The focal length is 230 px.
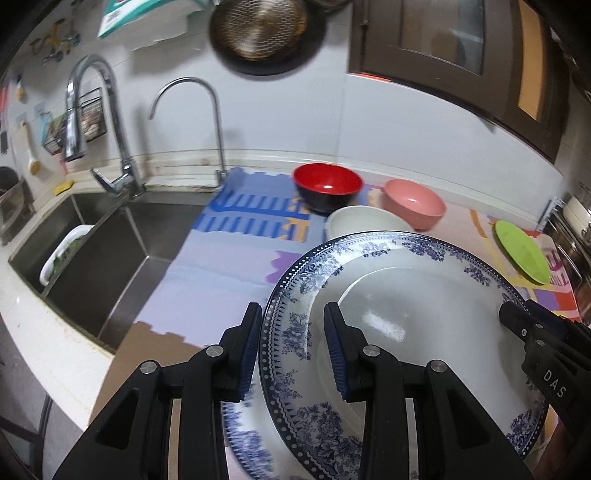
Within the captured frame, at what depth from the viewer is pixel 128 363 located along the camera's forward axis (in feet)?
0.593

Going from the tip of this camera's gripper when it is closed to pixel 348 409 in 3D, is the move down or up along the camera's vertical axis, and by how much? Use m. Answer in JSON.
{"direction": "down", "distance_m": 0.046}

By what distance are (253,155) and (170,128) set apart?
231mm

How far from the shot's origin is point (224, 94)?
37.5cm

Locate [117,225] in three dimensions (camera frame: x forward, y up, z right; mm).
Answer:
(437, 66, -435)

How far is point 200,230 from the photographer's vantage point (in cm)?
35.0

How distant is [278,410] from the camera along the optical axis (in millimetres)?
83

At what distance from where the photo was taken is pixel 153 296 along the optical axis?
0.255 metres

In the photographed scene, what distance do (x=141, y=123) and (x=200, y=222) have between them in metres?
0.370

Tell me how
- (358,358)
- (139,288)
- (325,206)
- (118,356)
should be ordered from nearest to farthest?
(358,358), (118,356), (325,206), (139,288)

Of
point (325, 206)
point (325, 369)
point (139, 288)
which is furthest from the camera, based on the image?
point (139, 288)

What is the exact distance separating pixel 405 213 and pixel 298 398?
0.331 meters

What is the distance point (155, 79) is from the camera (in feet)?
1.117

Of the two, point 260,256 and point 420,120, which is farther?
point 420,120

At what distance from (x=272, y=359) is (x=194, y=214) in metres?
0.419

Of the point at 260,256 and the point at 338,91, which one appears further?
the point at 338,91

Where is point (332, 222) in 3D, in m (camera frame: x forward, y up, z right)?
(0.292, 0.037, 0.053)

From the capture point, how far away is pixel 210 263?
29.7 cm

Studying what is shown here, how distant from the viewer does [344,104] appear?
365 mm

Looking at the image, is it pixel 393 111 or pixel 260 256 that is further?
pixel 393 111

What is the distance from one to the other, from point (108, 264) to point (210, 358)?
544 mm

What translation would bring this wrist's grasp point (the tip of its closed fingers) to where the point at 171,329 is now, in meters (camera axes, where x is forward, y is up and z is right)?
(0.090, -0.054, -0.137)

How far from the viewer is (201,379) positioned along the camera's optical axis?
6.1 centimetres

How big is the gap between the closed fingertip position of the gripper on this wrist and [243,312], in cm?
13.0

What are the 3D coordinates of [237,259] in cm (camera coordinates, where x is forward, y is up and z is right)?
(30.4, -1.1, -7.5)

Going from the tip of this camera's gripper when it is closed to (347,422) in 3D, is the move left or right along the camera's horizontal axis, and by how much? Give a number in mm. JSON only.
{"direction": "right", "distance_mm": 28}

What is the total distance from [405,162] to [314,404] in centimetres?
48.6
